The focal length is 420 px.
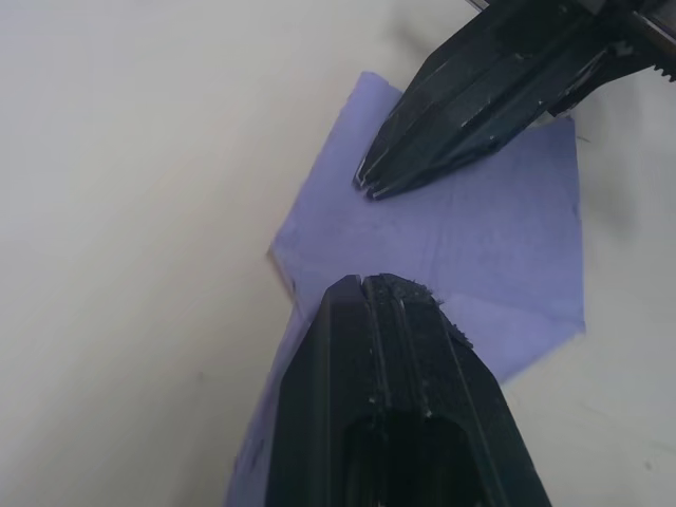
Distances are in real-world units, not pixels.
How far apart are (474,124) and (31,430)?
0.391 feet

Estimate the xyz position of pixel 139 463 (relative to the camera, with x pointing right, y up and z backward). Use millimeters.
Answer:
(-39, -41, -80)

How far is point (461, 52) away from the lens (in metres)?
0.107

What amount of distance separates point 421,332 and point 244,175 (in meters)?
0.076

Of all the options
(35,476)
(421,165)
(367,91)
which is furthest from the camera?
(367,91)

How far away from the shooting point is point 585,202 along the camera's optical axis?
0.136 m

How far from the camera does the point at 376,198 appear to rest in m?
0.113

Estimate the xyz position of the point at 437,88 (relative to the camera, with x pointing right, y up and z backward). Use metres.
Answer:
(0.025, 0.042, -0.106)

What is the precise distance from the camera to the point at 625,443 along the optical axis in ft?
0.311

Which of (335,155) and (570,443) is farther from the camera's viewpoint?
(335,155)

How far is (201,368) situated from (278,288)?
25mm

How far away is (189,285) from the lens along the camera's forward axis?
0.333ft

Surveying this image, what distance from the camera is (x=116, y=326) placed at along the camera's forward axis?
95 mm

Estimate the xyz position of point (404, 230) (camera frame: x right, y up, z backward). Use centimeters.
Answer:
(1.8, 0.6, -11.2)

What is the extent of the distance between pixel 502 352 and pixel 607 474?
0.109 ft

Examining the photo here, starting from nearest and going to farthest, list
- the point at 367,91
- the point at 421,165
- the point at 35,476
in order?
the point at 35,476
the point at 421,165
the point at 367,91

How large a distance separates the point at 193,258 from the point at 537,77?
0.319ft

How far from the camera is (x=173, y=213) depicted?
0.363 feet

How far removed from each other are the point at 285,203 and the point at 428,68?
2.07 inches

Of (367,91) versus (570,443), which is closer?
(570,443)

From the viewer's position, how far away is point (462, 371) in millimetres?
63

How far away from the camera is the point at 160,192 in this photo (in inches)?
4.48
